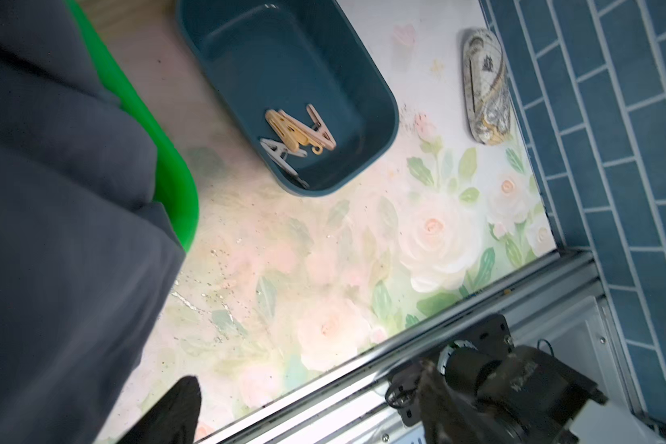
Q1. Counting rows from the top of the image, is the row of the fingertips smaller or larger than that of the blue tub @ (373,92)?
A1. The row number is larger for the fingertips.

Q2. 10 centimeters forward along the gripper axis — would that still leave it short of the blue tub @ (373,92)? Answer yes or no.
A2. Yes

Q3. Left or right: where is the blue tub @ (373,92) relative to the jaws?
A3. I'd say right.

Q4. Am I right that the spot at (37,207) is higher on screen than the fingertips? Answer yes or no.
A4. Yes.

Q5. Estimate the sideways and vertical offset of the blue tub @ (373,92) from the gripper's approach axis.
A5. Move 7.9 centimeters right and 7.5 centimeters up.

